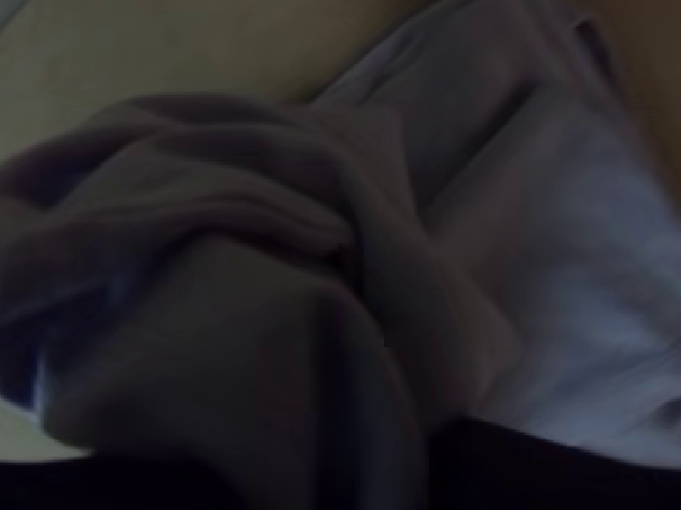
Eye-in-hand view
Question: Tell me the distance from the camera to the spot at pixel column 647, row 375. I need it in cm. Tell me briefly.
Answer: 15.1 cm or so.

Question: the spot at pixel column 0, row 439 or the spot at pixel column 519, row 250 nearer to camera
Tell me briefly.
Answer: Should be the spot at pixel column 519, row 250.

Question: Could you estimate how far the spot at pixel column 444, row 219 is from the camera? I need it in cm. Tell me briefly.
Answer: 15.9 cm from the camera.

